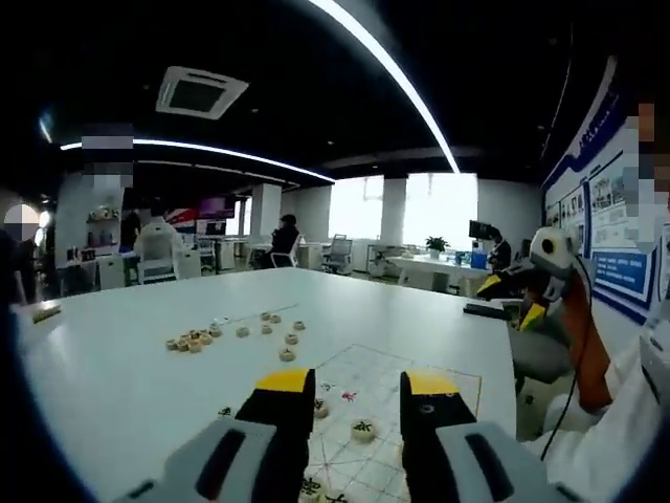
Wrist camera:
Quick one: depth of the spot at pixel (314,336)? 43.9 cm
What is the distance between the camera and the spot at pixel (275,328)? 46.3 cm
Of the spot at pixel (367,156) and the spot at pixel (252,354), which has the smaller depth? the spot at pixel (252,354)
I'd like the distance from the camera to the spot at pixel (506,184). 363.9 cm
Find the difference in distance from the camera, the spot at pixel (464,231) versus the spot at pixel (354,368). 394.3 cm
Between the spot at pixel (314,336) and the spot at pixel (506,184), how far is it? 510.1 cm
